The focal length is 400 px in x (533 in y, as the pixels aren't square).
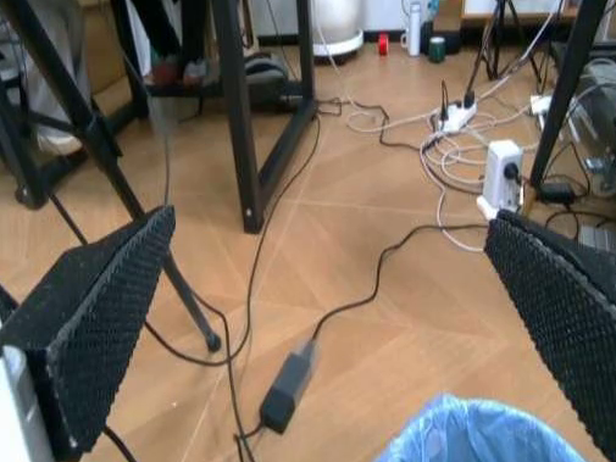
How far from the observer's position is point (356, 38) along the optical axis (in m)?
2.313

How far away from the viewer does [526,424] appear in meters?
0.449

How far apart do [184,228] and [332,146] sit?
2.079 feet

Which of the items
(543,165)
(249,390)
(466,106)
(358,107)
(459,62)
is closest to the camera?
(249,390)

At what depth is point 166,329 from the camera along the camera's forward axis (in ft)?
3.171

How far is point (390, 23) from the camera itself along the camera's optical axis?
250.5cm

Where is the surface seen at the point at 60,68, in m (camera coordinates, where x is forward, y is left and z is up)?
(0.483, 0.311, 0.153)

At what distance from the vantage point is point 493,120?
1.614m

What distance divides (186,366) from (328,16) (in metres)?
1.773

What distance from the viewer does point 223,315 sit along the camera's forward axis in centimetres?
98.5

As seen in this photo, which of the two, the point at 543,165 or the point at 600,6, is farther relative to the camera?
the point at 543,165

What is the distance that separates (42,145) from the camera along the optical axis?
5.084 ft

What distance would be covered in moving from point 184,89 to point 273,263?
1.036m

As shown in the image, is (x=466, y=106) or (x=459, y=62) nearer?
(x=466, y=106)

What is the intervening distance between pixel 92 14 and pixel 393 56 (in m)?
1.800

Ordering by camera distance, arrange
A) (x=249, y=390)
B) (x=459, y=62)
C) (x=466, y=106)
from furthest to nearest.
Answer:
(x=459, y=62) > (x=466, y=106) > (x=249, y=390)

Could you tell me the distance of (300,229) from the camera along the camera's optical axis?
1.203 meters

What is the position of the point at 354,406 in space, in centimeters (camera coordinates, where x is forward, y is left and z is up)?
(78.2, -9.2, -25.8)

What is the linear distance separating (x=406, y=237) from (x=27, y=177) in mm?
1319

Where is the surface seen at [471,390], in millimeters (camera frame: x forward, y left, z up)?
(781, -320, -234)

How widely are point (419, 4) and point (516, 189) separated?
1.417 meters

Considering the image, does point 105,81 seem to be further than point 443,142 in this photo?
Yes

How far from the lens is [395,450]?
43.4cm
